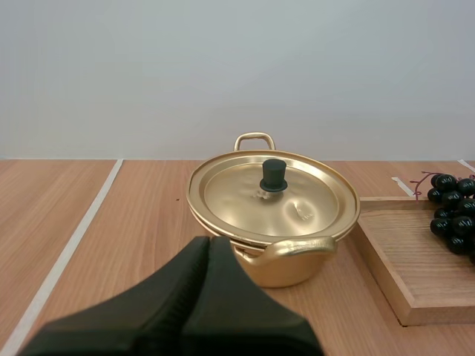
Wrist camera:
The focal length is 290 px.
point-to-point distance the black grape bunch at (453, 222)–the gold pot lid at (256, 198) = 21.6 cm
